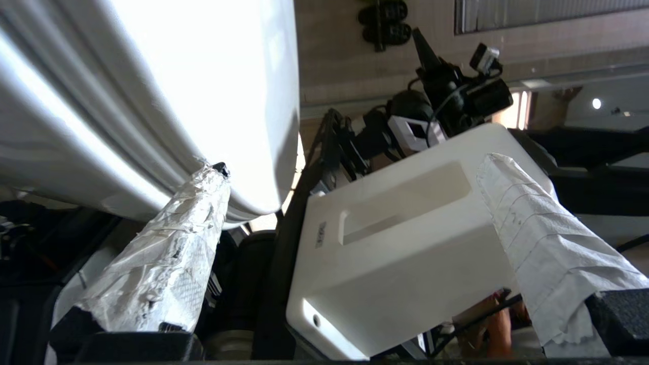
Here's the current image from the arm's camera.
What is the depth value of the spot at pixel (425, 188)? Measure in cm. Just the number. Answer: 34.7
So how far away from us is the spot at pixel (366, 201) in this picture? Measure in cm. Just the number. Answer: 37.1
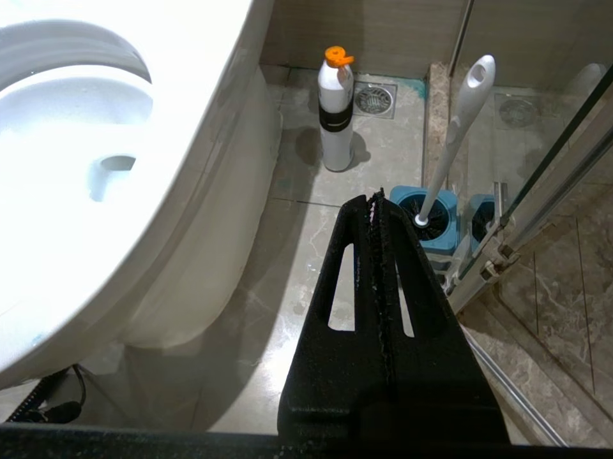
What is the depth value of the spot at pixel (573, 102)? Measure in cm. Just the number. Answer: 27.4
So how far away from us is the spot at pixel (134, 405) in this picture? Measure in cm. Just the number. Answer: 66.9
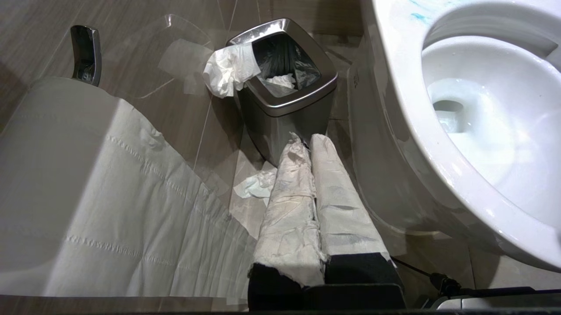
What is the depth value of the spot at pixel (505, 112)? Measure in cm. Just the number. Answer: 53.0
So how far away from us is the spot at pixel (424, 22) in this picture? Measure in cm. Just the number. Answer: 44.6
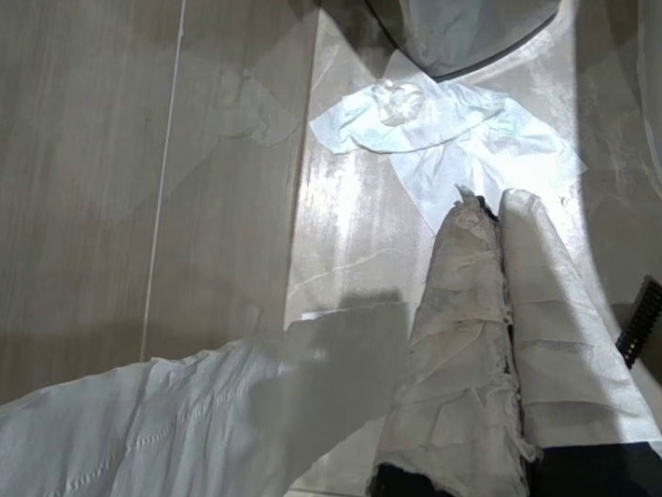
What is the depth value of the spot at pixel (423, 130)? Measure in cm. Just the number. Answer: 59.0
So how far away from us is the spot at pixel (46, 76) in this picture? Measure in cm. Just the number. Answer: 25.8
